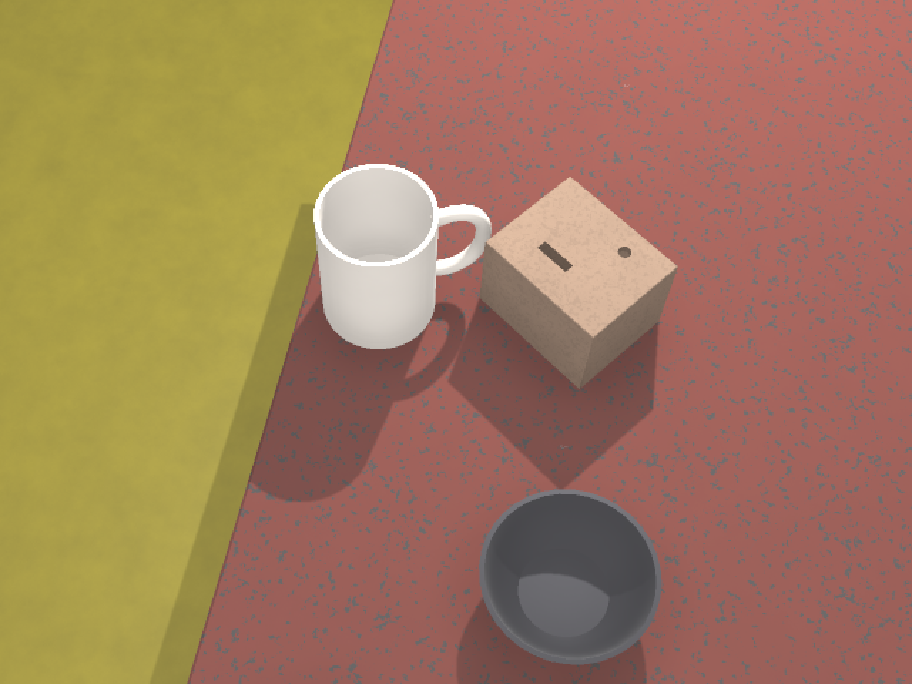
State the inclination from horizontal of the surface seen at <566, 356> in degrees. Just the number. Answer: 90
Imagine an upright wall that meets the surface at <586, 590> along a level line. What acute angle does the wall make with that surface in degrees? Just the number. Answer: 90
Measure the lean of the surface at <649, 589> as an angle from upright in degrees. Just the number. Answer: 22
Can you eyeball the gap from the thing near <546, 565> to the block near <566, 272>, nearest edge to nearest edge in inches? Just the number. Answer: 3.3
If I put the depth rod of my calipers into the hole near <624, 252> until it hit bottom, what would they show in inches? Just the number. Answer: 0.2
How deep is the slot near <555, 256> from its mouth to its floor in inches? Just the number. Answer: 0.5
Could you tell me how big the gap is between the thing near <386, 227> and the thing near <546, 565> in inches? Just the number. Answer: 5.5
